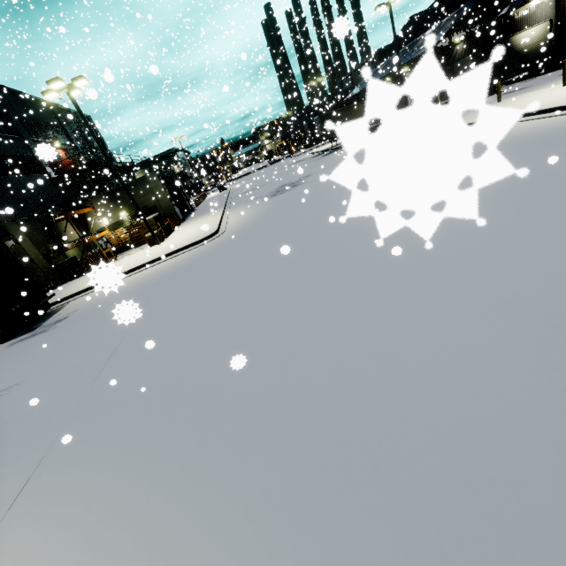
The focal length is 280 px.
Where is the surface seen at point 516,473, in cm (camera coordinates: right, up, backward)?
(188, -153, -227)

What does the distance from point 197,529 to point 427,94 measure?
377cm

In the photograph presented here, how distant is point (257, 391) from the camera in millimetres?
4156

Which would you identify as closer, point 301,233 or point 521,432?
point 521,432

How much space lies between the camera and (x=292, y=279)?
7133mm

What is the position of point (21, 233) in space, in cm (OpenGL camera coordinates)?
(-1730, 325, -1873)

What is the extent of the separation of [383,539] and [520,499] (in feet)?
3.53

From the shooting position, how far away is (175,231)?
23.1 meters

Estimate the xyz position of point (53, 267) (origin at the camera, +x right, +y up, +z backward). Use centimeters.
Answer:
(-1674, 113, -2064)

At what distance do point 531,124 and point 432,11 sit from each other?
3151 centimetres

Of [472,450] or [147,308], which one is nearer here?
[472,450]

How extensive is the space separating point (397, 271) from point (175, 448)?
189 inches

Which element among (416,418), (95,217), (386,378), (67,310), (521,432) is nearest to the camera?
(521,432)

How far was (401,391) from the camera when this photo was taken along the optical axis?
3.28 meters

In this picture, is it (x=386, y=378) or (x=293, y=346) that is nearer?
(x=386, y=378)

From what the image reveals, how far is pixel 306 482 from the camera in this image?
2.80 metres

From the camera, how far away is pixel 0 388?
8.07 m

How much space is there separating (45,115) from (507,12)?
141 ft

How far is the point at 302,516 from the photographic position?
8.40 feet

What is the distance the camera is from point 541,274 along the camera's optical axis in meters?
4.05

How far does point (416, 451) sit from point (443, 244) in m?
4.46

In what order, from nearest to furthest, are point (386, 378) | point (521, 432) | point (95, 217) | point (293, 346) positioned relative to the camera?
point (521, 432) < point (386, 378) < point (293, 346) < point (95, 217)

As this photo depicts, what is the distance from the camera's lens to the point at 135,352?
683cm
